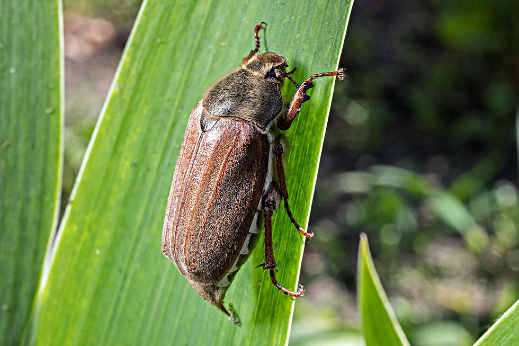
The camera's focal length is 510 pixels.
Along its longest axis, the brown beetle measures 2.9 cm.
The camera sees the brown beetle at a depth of 5.2 cm.
